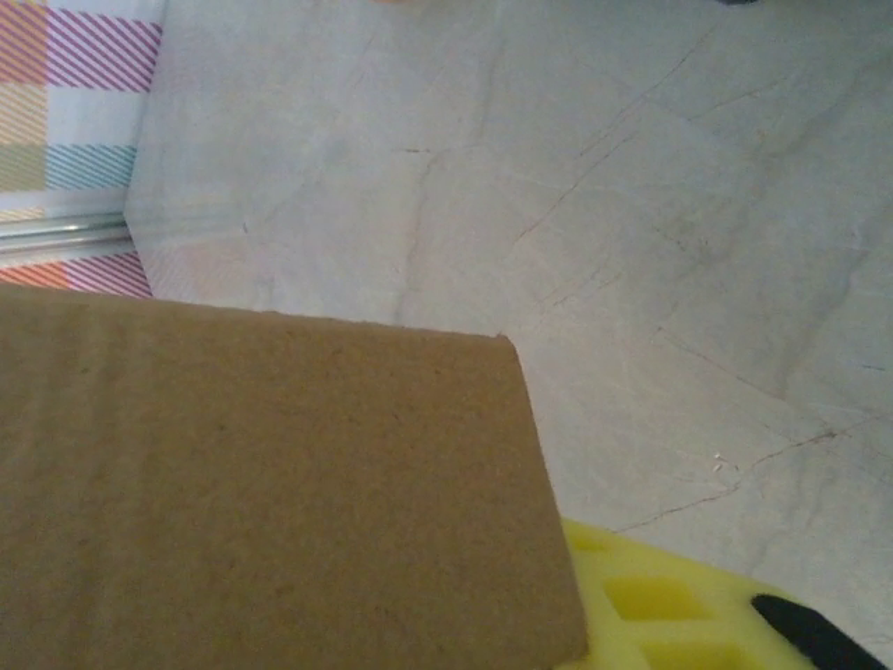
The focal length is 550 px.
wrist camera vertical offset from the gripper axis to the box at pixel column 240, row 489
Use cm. up: 3.4
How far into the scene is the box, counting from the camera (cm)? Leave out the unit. 5.5
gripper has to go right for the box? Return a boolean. False
